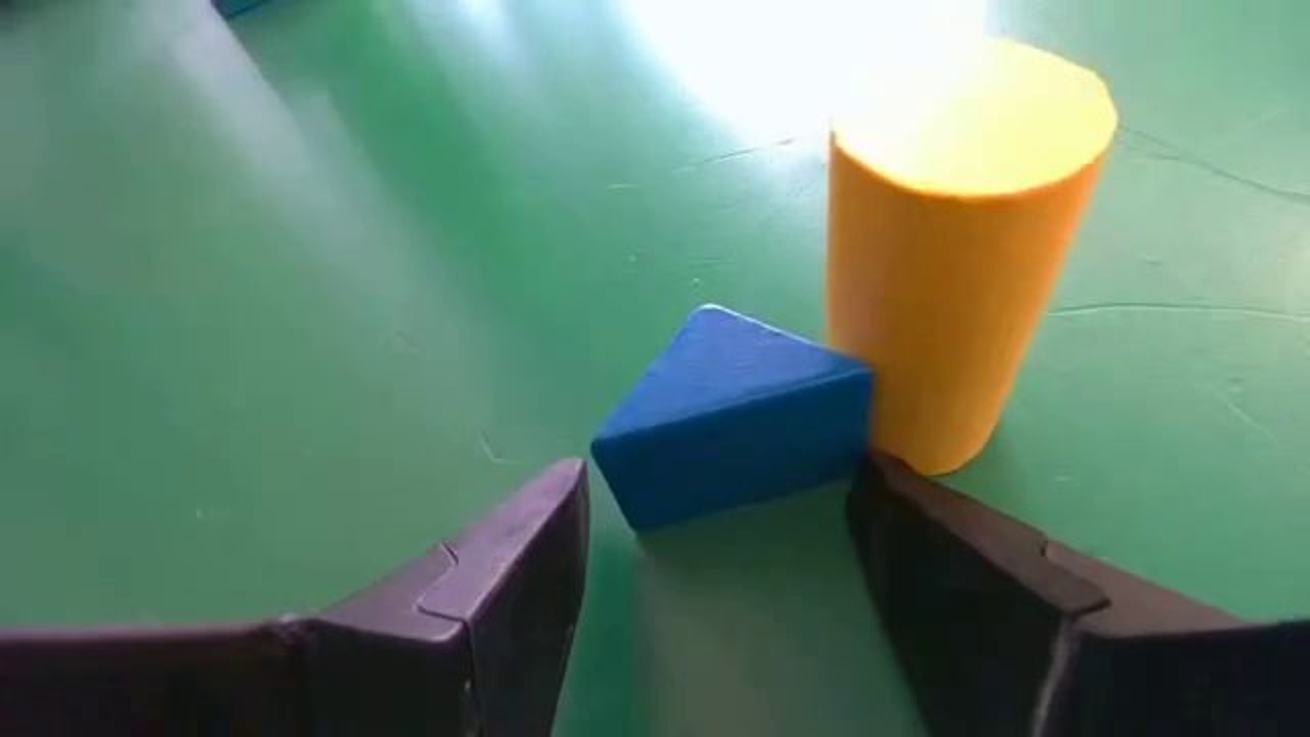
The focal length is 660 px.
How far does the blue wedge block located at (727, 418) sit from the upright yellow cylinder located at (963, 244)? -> I get 4.0 centimetres.
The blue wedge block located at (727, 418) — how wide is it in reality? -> About 4.1 centimetres.
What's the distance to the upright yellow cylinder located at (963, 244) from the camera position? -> Depth: 7.1 centimetres.
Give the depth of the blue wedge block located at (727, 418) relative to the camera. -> 9.7 centimetres or so.
